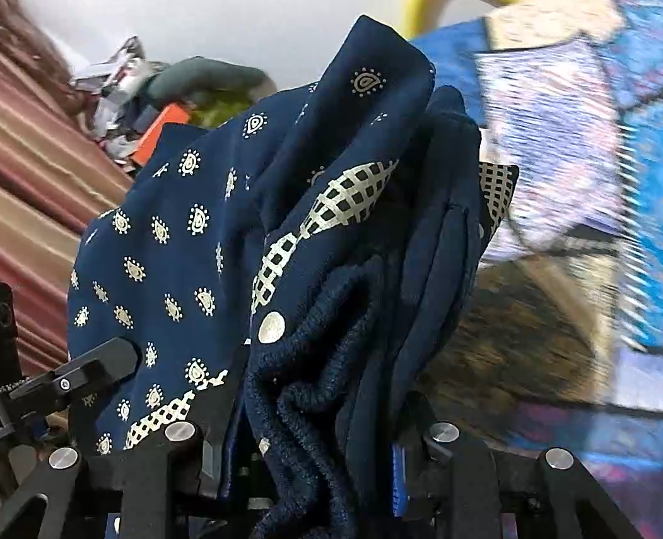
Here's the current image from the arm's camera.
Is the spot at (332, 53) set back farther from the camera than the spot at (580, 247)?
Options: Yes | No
Yes
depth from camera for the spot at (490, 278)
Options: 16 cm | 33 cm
33 cm
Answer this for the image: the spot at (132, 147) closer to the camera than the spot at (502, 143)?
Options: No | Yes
No
